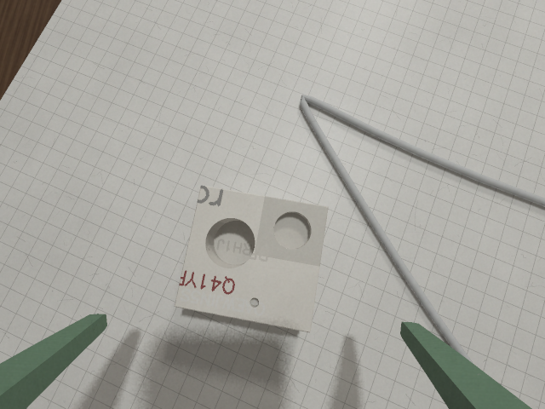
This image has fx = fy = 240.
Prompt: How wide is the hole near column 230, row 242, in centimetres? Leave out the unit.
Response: 2.4

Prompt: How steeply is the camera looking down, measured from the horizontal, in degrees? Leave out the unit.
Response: 82

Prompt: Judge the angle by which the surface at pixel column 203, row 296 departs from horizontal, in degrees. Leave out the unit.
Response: 0

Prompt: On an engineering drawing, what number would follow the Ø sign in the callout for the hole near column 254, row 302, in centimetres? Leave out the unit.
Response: 0.4

